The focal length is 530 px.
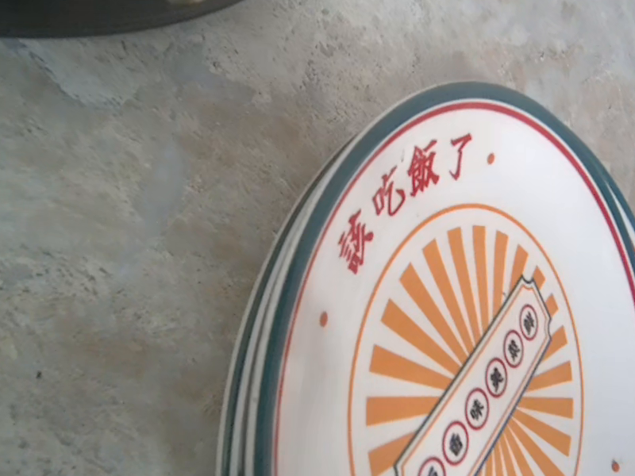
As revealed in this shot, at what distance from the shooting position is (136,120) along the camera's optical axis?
131 millimetres

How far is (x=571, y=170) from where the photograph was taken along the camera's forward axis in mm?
191

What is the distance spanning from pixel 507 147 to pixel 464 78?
45 mm

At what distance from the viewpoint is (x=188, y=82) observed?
140 mm

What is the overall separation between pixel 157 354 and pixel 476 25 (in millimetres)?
173

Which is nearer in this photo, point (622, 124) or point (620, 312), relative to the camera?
point (620, 312)

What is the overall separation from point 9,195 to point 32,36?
0.112 feet

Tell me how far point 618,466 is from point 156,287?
180 mm

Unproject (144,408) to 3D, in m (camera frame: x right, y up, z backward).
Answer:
(-0.040, -0.037, -0.125)

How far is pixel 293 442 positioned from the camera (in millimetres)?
125

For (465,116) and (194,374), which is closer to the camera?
(194,374)

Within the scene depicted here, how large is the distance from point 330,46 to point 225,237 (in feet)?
0.230

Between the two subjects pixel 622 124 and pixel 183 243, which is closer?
pixel 183 243

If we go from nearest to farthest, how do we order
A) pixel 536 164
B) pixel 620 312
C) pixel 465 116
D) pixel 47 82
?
pixel 47 82, pixel 465 116, pixel 536 164, pixel 620 312

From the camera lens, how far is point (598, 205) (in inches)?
7.85

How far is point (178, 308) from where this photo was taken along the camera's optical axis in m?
0.132

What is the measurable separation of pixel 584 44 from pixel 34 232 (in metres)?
0.263

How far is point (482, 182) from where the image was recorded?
17.2 cm

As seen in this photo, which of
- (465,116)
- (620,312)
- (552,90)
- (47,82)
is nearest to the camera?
(47,82)

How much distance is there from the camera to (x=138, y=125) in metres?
0.131

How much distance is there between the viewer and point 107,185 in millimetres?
126

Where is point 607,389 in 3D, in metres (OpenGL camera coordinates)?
(0.111, -0.054, -0.202)

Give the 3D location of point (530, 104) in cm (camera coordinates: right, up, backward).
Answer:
(7.2, 4.2, -17.7)
